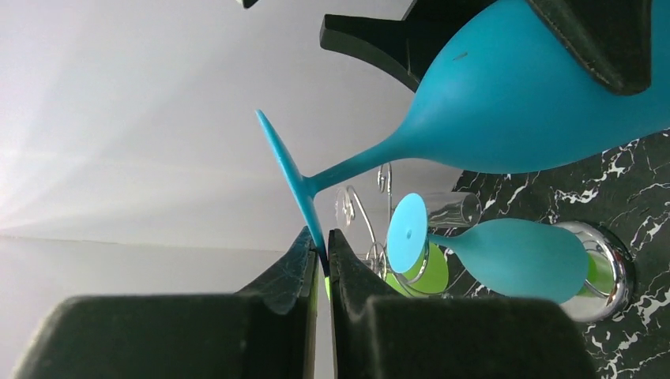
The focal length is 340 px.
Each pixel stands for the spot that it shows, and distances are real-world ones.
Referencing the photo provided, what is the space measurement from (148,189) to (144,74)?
231 millimetres

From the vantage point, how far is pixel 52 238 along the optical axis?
2.236 feet

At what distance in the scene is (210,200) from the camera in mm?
694

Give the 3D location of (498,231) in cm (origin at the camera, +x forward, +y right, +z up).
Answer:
(32.3, 16.1, -3.7)

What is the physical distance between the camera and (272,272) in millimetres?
93

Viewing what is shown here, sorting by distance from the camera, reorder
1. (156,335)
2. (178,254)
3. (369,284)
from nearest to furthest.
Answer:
(156,335), (369,284), (178,254)

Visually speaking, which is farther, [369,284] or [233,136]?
[233,136]

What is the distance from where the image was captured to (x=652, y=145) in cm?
42.1

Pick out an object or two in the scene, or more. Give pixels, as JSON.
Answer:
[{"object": "wine glass rack", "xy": [617, 264]}, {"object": "teal glass", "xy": [521, 259]}]

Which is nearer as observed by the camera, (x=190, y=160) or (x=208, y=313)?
(x=208, y=313)

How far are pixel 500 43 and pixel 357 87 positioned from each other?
0.476m

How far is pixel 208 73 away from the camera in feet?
1.713

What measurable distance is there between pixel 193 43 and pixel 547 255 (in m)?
0.512

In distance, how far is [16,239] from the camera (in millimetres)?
667

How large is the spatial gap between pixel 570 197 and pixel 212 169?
60.4cm

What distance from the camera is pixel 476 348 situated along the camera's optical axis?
0.030 m

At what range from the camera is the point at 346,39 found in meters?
0.197

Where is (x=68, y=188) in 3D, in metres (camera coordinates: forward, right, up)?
(0.608, -0.469, 0.008)
